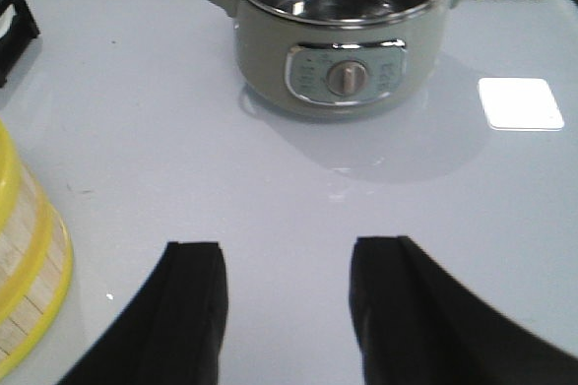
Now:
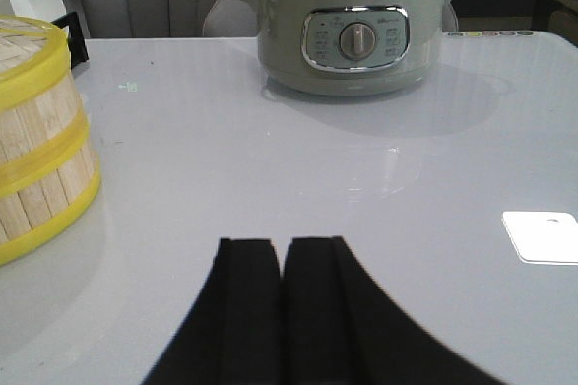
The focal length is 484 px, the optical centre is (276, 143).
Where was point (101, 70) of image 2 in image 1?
[57, 55]
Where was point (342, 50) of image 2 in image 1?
[330, 87]
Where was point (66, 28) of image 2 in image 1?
[10, 8]
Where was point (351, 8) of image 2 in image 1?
[341, 45]
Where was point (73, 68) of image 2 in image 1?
[25, 48]
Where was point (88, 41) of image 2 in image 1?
[38, 0]
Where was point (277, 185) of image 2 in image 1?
[259, 268]
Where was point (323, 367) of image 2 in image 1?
on the gripper
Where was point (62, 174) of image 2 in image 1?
[30, 294]
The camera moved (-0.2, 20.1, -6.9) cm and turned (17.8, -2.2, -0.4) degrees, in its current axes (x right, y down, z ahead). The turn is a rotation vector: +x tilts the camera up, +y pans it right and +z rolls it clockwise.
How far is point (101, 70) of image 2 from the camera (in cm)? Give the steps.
Match in image 1: (57, 55)
Lens distortion: small
With the camera's turn undone = (57, 55) rotated by (-17.8, 2.2, 0.4) degrees = (81, 205)
Shift in y = 205 - 70 = 135 px
Pixels from centre = 205 - 143 = 62 px
Depth = (focal length * move down - pixels from centre * move ahead) / shift = (484 * 20.1 - 62 * (-6.9)) / 135 = (9728.4 - (-427.8)) / 135 = 10156.2 / 135 = 75.2 cm
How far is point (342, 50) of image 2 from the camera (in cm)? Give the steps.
Match in image 1: (330, 87)
Lens distortion: small
With the camera's turn undone = (330, 87) rotated by (-17.8, 2.2, 0.4) degrees = (350, 239)
Shift in y = 239 - 50 = 189 px
Pixels from centre = 239 - 143 = 96 px
Depth = (focal length * move down - pixels from centre * move ahead) / shift = (484 * 20.1 - 96 * (-6.9)) / 189 = (9728.4 - (-662.4)) / 189 = 10390.8 / 189 = 55.0 cm
